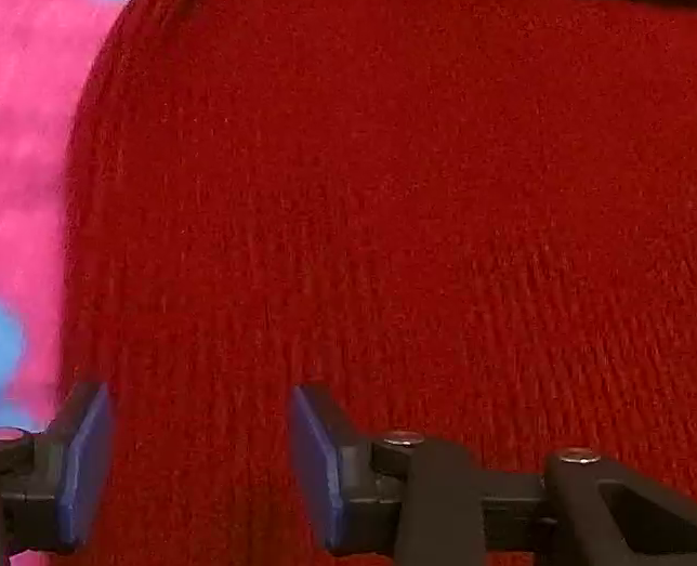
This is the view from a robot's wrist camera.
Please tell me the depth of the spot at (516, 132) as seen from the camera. The spot at (516, 132) sits 27.2 cm from the camera.
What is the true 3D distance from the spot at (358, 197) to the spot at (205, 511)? The spot at (205, 511) lies at a distance from the spot at (358, 197) of about 10.5 cm.
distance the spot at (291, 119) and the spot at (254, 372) The spot at (291, 119) and the spot at (254, 372) are 9.1 cm apart.
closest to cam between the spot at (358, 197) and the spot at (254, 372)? Of the spot at (358, 197) and the spot at (254, 372), the camera is closer to the spot at (254, 372).
